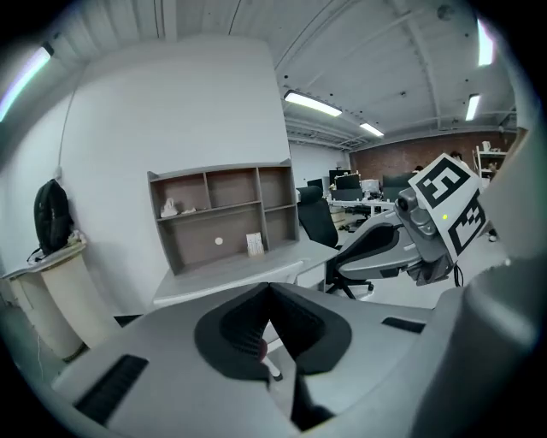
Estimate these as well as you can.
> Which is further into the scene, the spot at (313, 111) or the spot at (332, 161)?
spot at (332, 161)
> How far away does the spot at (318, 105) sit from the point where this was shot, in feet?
5.3
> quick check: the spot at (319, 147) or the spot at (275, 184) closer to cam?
spot at (275, 184)
